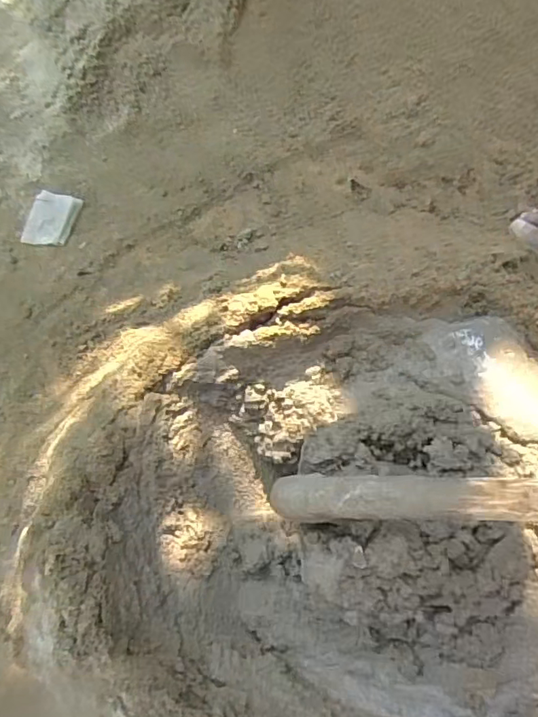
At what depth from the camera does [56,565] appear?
0.642m

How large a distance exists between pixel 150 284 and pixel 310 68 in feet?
2.005

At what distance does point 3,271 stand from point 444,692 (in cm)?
114.2

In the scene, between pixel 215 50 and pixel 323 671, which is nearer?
pixel 323 671

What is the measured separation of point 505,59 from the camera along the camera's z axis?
1049 millimetres

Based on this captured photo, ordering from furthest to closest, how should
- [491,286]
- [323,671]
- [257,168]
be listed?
[257,168] > [491,286] > [323,671]

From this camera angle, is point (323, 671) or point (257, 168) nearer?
point (323, 671)

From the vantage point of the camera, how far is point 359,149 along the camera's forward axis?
1.169 metres

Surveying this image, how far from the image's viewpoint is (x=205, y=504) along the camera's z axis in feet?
2.817

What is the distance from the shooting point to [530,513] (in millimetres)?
464

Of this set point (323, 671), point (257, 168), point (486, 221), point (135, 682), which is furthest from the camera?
point (257, 168)

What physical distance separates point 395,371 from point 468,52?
0.684 m

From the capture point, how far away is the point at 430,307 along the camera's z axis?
0.848 meters

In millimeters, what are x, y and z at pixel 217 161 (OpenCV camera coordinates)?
(-119, -450, 1240)

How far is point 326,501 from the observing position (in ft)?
1.869

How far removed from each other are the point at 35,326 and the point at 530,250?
0.973m

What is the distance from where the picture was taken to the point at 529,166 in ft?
3.488

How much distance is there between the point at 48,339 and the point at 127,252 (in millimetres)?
253

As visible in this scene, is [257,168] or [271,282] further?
[257,168]

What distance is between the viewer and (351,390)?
860 mm

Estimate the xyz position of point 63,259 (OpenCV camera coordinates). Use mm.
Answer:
(-455, -221, 1200)

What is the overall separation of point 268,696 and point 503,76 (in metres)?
1.140

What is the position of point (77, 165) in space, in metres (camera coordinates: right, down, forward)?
(-0.471, -0.474, 1.328)
